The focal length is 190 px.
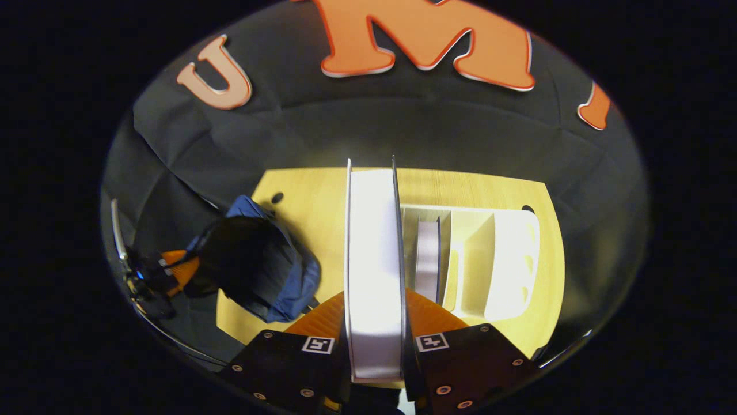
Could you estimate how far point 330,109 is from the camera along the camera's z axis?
1.101 ft

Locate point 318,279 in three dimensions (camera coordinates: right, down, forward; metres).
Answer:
(-0.126, 0.188, 0.422)

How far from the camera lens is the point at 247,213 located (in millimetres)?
446

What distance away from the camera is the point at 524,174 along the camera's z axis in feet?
1.47

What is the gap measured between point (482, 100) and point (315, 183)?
0.57 m

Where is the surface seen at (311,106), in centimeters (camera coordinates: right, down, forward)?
(-12.7, -26.1, 32.7)

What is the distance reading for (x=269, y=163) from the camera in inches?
24.52

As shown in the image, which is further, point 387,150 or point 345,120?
point 387,150

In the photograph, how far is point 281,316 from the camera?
13.65 inches

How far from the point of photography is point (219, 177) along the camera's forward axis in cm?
59.2

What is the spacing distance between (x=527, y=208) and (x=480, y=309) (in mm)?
440

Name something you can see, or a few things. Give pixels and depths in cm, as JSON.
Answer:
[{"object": "white-edged book", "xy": [374, 259], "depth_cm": 11.9}, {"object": "open schoolbag", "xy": [253, 271], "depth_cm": 42.2}, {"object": "white bookshelf", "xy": [512, 259], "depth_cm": 25.4}]

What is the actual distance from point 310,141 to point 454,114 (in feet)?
1.25

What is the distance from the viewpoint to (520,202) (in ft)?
1.53

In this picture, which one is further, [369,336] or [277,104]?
[277,104]

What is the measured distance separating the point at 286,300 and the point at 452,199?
1.810 ft

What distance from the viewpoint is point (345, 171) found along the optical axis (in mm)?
621

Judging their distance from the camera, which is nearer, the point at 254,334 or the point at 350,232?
the point at 350,232
